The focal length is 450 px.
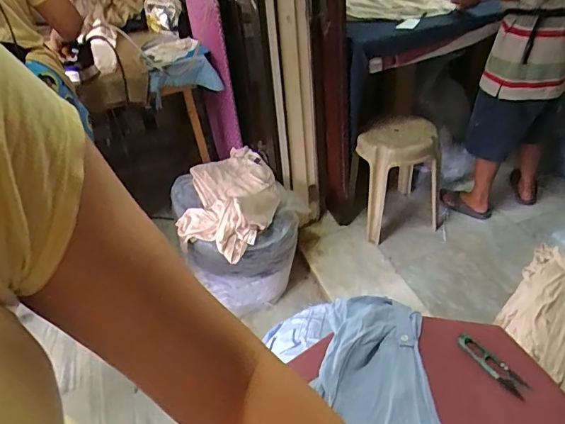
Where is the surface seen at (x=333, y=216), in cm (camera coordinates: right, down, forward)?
(22.7, 2.1, 201.4)

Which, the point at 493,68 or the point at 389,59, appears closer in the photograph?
the point at 389,59

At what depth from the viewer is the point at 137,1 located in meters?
2.048

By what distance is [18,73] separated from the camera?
22.8 centimetres

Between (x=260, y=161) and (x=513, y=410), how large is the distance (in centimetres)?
140.0

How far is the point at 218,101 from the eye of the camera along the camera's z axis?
71.64 inches

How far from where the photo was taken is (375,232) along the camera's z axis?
1.869 meters

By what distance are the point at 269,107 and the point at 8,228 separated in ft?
5.188

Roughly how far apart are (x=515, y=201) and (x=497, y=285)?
58.0 centimetres

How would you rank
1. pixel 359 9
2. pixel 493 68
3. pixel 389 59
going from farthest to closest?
pixel 359 9
pixel 493 68
pixel 389 59

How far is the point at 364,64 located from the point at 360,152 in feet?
1.118

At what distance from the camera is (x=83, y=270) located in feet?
0.872

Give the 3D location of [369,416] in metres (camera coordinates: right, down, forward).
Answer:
(0.104, 0.244, 0.536)

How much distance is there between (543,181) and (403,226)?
63.0cm

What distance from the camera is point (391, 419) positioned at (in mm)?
528

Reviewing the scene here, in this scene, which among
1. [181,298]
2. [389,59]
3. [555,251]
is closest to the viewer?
[181,298]

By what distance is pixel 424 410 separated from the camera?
0.527 m

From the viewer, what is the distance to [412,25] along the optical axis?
1636mm

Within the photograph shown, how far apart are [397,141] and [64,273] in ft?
5.298

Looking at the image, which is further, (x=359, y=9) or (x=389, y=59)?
(x=359, y=9)

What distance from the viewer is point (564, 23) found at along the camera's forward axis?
151.3 cm

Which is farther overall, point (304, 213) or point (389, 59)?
point (304, 213)

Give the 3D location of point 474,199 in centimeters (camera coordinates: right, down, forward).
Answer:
(89.6, -5.8, 209.0)
